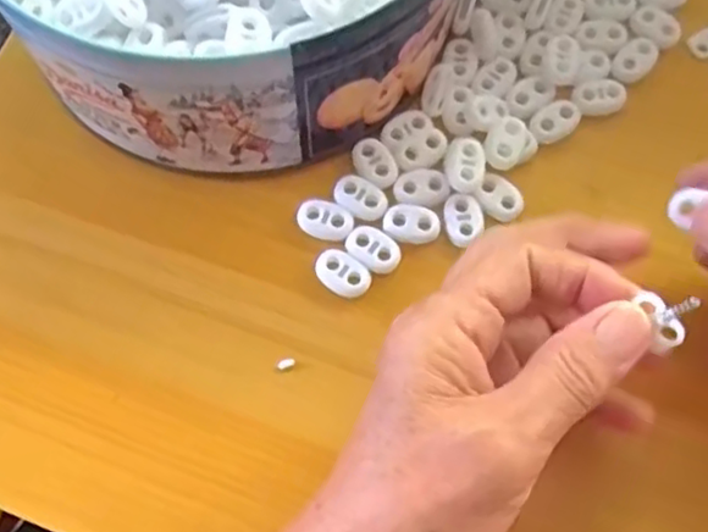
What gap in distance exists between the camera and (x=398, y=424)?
0.22 meters

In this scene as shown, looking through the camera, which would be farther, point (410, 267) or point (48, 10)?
point (410, 267)

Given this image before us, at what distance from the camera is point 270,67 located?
0.26m

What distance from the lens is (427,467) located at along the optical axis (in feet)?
0.70

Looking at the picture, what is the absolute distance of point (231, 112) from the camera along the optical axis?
0.28 meters

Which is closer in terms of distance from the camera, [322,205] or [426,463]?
[426,463]

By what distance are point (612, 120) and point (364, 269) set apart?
0.407 feet

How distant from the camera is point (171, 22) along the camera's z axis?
0.27 m

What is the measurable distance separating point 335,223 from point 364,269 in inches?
0.88

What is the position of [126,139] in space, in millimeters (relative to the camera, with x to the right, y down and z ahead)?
(-90, -50, 305)

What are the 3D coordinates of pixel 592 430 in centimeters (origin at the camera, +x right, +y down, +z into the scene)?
(8.7, 6.0, 28.3)

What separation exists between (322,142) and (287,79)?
0.176 feet

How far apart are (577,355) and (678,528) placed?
3.78 inches

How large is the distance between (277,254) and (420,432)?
11.8cm

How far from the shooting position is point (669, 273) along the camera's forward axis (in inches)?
10.89

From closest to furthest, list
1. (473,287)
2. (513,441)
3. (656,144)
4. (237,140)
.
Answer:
(513,441)
(473,287)
(237,140)
(656,144)

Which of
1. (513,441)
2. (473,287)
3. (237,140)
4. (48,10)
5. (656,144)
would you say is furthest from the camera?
(656,144)

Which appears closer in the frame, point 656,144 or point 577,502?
point 577,502

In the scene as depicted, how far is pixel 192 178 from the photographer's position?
0.32 metres

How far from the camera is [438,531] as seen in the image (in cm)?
20.7

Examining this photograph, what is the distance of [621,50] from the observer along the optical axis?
0.34 meters

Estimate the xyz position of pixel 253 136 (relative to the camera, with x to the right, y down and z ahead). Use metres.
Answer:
(-0.038, -0.049, 0.292)

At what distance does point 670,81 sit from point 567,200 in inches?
2.95
